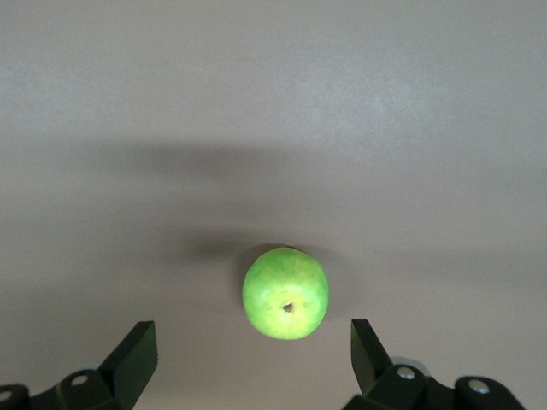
> For the next grasp on the apple, shift left or shift right?
right
> How far does the hand need to go straight ahead to be even with the apple? (in cm)
10.5
